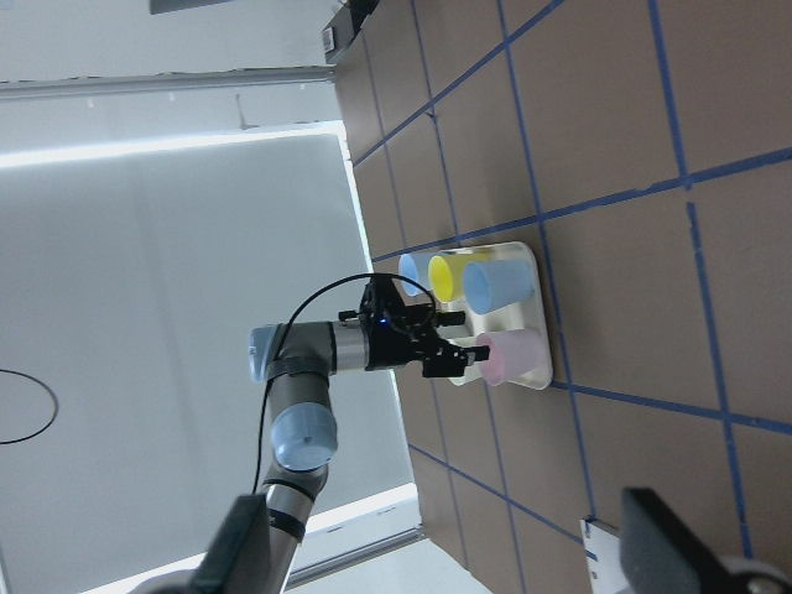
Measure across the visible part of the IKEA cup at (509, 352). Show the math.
Real size ≈ 6.9 cm
Opposite edges: (503, 331), (517, 377)
Size in the image = √((517 − 503)² + (377 − 331)²) = 48 px
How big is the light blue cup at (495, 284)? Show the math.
Real size ≈ 9.9 cm
Opposite edges: (464, 290), (532, 279)
Size in the image = √((532 − 464)² + (290 − 279)²) = 69 px
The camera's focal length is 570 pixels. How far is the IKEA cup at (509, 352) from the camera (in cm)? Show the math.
Distance = focal length × real size / size in the image = 570 × 6.9 / 48 = 81.9 cm
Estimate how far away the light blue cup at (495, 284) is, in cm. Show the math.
Distance = focal length × real size / size in the image = 570 × 9.9 / 69 = 81.8 cm
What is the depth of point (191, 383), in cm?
210.9
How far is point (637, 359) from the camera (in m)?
0.661
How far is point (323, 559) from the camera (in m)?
1.457
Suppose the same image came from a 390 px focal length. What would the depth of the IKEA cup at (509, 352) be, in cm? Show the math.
Distance = focal length × real size / size in the image = 390 × 6.9 / 48 = 56.1 cm
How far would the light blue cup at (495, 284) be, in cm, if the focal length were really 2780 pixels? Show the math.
Distance = focal length × real size / size in the image = 2780 × 9.9 / 69 = 398.9 cm
